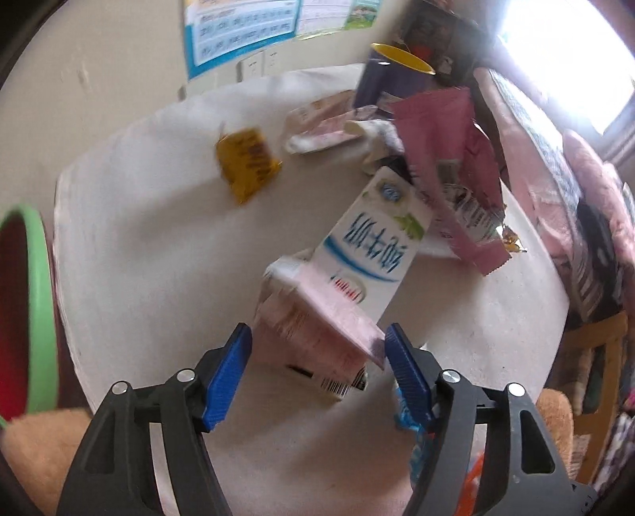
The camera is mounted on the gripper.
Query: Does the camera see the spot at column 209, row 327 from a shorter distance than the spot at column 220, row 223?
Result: Yes.
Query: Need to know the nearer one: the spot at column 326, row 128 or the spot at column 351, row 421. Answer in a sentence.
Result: Comparing the spot at column 326, row 128 with the spot at column 351, row 421, the nearer to the camera is the spot at column 351, row 421.
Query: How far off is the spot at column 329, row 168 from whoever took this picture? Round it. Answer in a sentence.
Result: By my estimate, the spot at column 329, row 168 is 21 cm from the camera.
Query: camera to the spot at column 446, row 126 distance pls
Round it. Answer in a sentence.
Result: The spot at column 446, row 126 is at a depth of 12 cm.
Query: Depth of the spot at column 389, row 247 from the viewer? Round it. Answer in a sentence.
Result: The spot at column 389, row 247 appears at a camera distance of 14 cm.
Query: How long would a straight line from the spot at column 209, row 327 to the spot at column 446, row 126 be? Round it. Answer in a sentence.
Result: The spot at column 446, row 126 lies at a distance from the spot at column 209, row 327 of about 20 cm.
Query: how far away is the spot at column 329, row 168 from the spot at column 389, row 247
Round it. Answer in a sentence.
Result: Between the spot at column 389, row 247 and the spot at column 329, row 168, the distance is 10 cm.
